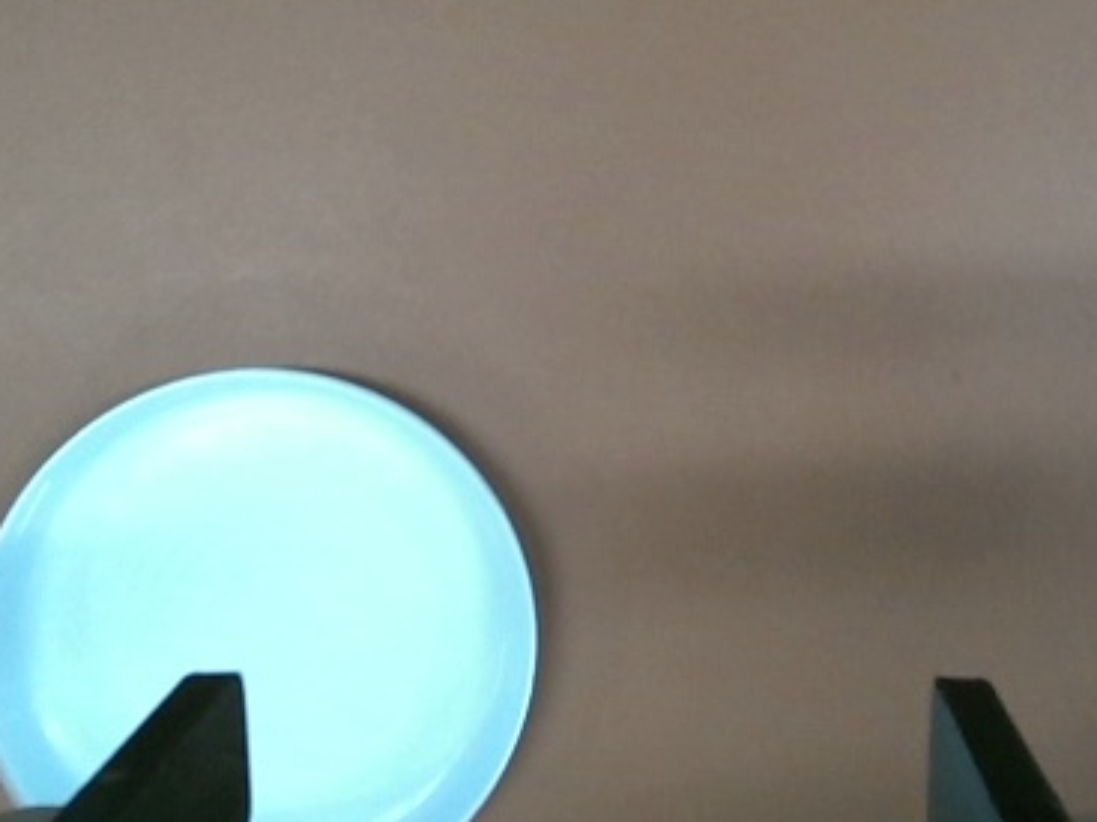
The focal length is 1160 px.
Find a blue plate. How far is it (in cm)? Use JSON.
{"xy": [264, 524], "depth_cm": 39.8}
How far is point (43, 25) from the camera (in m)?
0.396
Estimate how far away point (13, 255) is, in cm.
39.7
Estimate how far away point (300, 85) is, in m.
0.403
